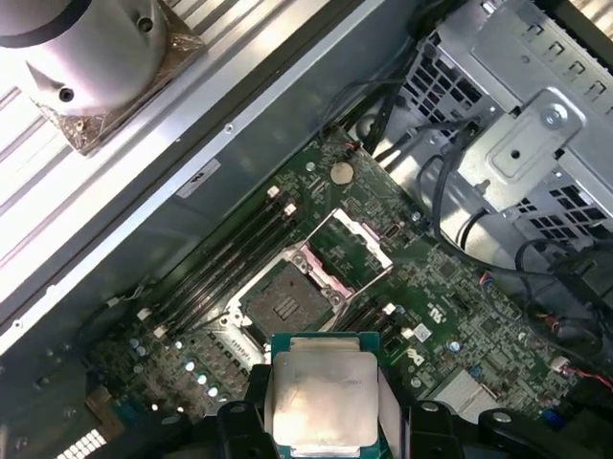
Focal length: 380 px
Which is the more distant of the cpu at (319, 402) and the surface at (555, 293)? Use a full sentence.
Of the cpu at (319, 402) and the surface at (555, 293), the one with the larger depth is the surface at (555, 293).
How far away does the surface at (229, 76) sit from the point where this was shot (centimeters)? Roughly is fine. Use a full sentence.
The surface at (229, 76) has a depth from the camera of 36 cm.
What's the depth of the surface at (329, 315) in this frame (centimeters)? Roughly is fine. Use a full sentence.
The distance from the camera to the surface at (329, 315) is 32 cm.
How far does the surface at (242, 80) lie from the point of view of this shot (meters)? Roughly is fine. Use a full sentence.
The camera is separated from the surface at (242, 80) by 0.18 m.
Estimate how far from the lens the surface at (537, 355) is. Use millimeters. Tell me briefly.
The surface at (537, 355) is at a depth of 318 mm.
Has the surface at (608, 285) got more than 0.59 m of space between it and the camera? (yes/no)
No.
